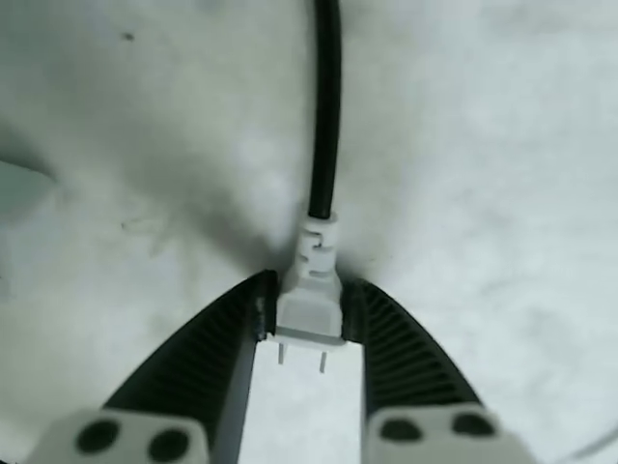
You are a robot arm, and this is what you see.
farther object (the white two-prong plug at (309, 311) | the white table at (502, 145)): the white two-prong plug
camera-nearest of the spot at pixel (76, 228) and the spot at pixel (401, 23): the spot at pixel (401, 23)
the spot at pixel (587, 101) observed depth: 9.1 cm
